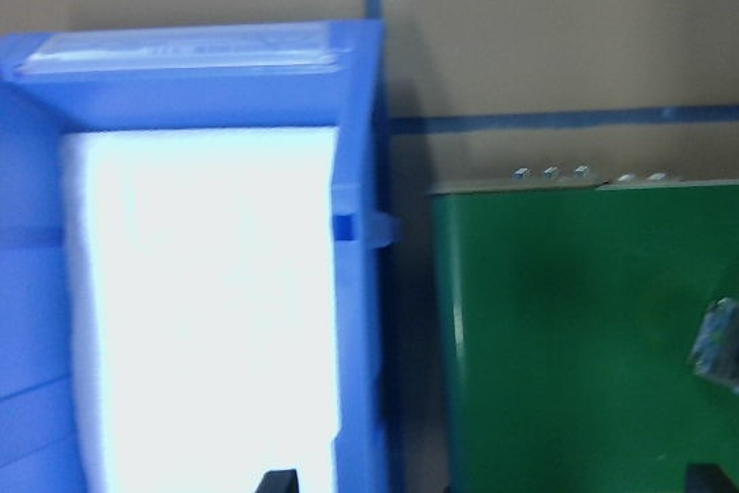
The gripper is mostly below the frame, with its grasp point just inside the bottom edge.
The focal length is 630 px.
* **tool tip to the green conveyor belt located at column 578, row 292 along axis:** 5.6 in
